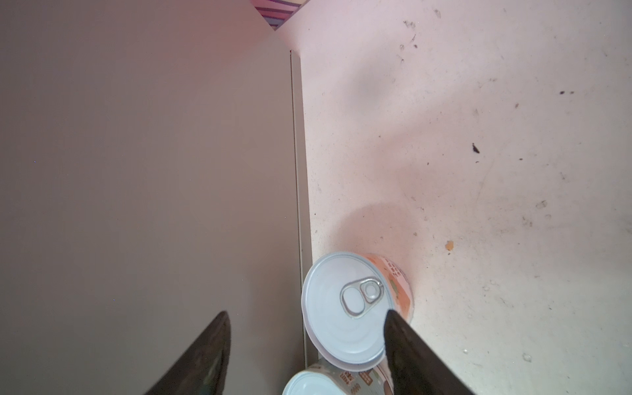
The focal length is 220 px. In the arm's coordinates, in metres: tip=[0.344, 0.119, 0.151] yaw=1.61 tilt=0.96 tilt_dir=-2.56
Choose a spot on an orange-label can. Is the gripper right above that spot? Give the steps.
Orange-label can: at (349, 308)
Where the gripper would land: (368, 303)
Offset right in the picture ≈ -0.014 m
Offset up in the picture ≈ -0.003 m
Picture right, in the arm's axes = (cos(yaw), sin(yaw)) = (cos(1.61), sin(1.61)) = (-0.039, 0.999)
Picture up, in the arm's axes = (-sin(yaw), cos(yaw)) = (-0.999, -0.039)
Move = offset right × picture right + offset up × picture up = -0.014 × (-0.039, 0.999) + (-0.003) × (-0.999, -0.039) = (0.004, -0.014) m
Target = tip + move = (0.344, 0.119) + (0.004, -0.014) = (0.348, 0.105) m
Length of the move = √(0.004² + (-0.014)²) = 0.015 m
Lined up (within 0.02 m)? 0.015 < 0.02, so yes
